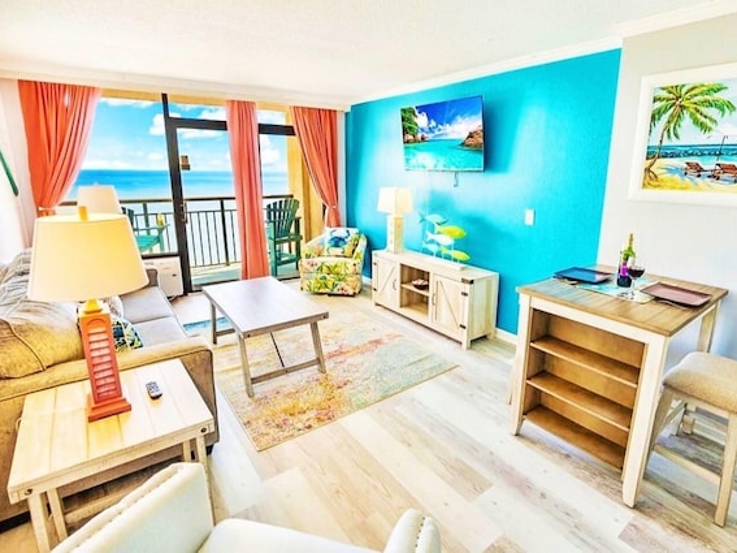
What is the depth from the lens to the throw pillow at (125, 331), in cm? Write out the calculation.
Edge pixels: (118, 315), (118, 351)
Physical size across the line of sight ≈ 17.3 cm
Size in pixels = 351 - 315 = 36 px
Focal length ≈ 400 px
Distance from the camera = focal length × physical size / size in pixels = 400 × 17.3 / 36 = 192.2 cm
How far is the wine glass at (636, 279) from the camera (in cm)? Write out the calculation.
Edge pixels: (636, 258), (640, 301)
Physical size across the line of sight ≈ 22.4 cm
Size in pixels = √((640 - 636)² + (301 - 258)²) = 43 px
Distance from the camera = focal length × physical size / size in pixels = 400 × 22.4 / 43 = 208.4 cm
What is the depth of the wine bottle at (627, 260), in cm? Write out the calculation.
Edge pixels: (631, 232), (623, 287)
Physical size across the line of sight ≈ 29.4 cm
Size in pixels = √((631 - 623)² + (287 - 232)²) = 56 px
Distance from the camera = focal length × physical size / size in pixels = 400 × 29.4 / 56 = 210.0 cm
